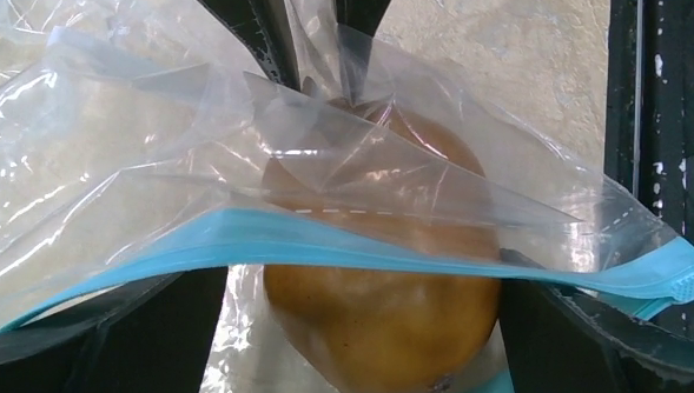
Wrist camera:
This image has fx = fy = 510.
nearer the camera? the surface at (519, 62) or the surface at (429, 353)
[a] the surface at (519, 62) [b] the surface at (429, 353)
b
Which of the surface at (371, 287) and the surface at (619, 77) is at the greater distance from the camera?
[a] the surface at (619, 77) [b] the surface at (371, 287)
a
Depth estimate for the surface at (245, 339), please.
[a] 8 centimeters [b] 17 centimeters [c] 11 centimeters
b
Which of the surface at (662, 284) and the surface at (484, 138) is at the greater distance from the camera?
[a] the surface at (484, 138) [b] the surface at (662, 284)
a
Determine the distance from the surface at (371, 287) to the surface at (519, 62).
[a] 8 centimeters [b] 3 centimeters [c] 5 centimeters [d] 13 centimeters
d
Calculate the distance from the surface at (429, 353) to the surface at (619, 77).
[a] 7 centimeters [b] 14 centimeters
b
